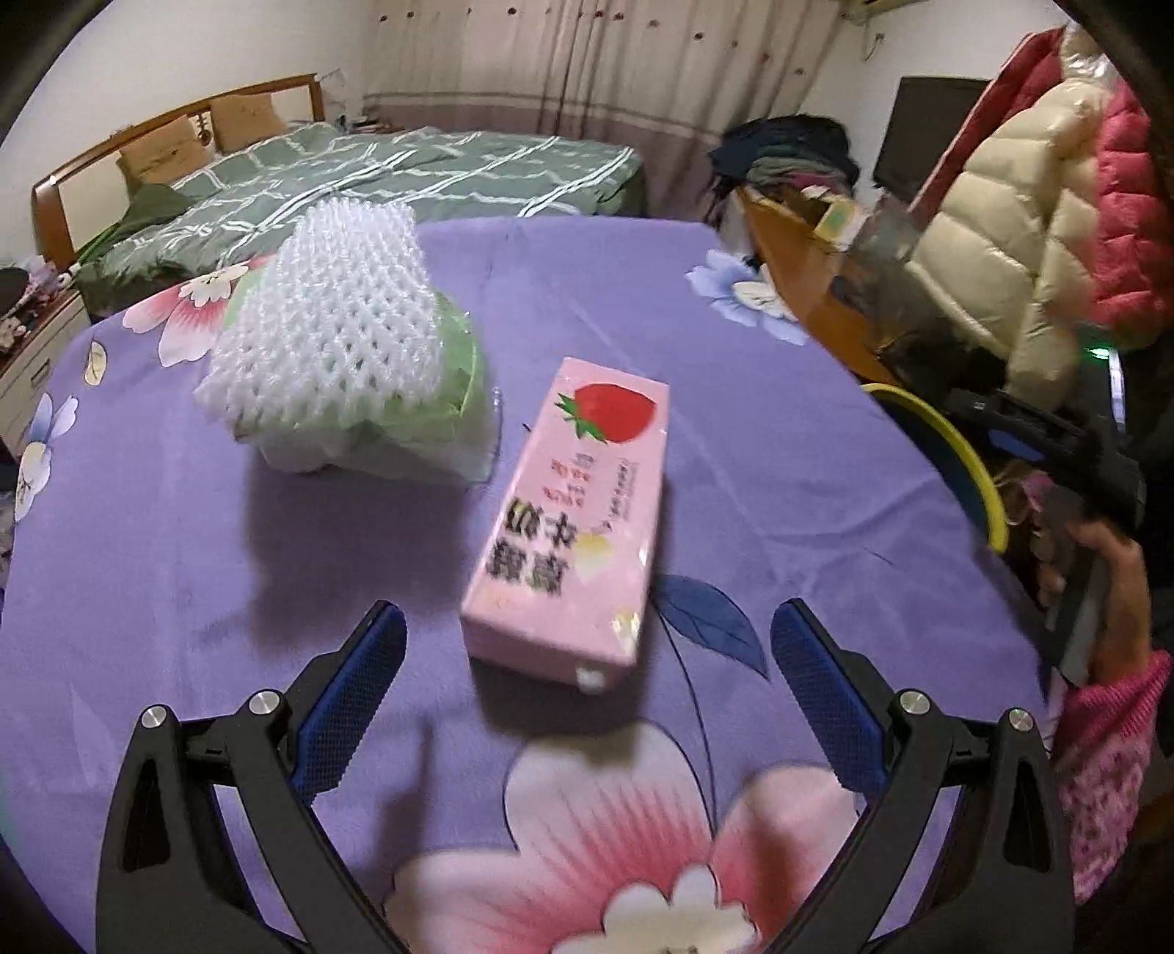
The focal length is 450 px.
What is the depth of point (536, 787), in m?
0.119
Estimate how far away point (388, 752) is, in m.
0.117
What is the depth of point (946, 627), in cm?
18.1
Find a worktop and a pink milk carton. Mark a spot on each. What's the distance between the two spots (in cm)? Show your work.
Worktop: at (771, 470), depth ≈ 22.8 cm
Pink milk carton: at (580, 514), depth ≈ 14.0 cm
Gap in the image plane ≈ 10.3 cm
Depth gap = 22.8 - 14.0 = 8.8 cm
Distance = √(gap in the image plane² + depth gap²) = √(10.3² + 8.8²) = 13.5 cm
